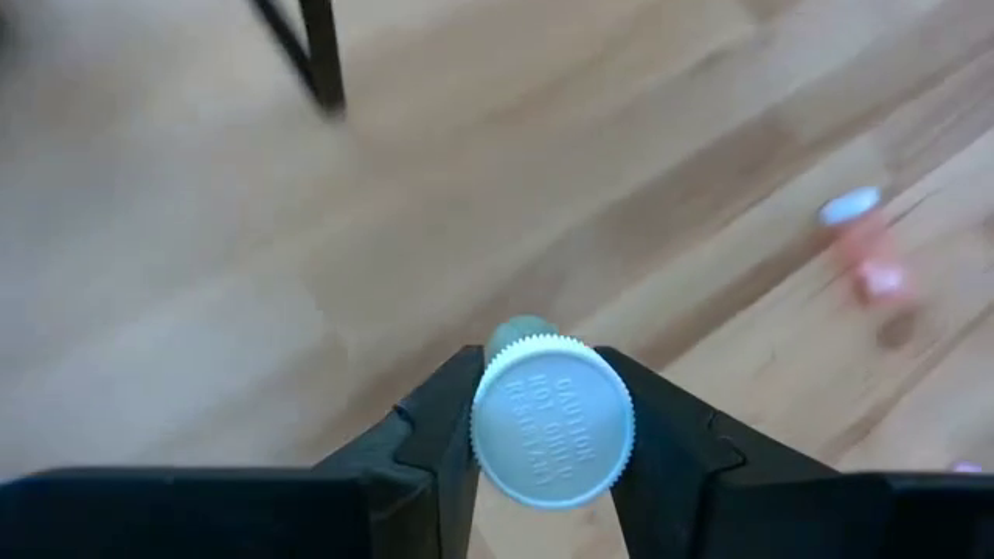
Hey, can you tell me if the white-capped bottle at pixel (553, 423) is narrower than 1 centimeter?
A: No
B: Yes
A
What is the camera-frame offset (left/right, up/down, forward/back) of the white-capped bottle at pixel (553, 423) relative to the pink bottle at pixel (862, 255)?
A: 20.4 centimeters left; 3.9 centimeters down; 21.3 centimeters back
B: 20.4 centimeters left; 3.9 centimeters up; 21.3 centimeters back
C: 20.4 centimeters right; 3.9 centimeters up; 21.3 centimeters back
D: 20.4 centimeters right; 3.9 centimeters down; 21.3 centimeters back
A
